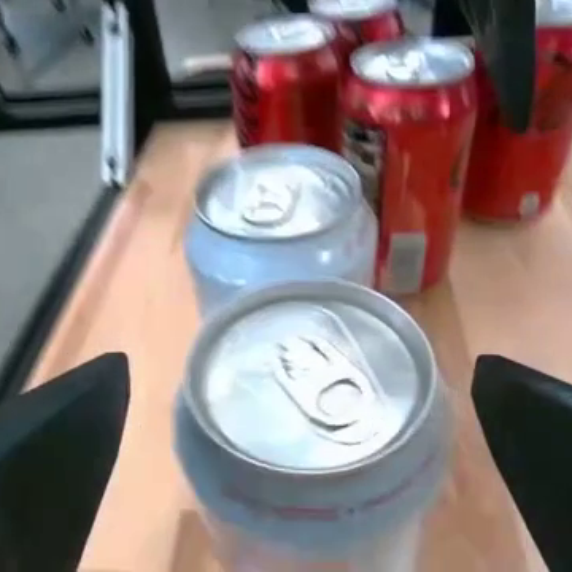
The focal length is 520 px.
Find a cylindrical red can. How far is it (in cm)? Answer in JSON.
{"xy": [410, 89], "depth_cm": 22.0}
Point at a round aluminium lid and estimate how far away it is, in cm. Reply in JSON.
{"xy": [280, 193], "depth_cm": 16.7}
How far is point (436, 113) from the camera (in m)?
0.22
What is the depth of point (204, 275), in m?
0.16
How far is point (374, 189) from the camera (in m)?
0.25
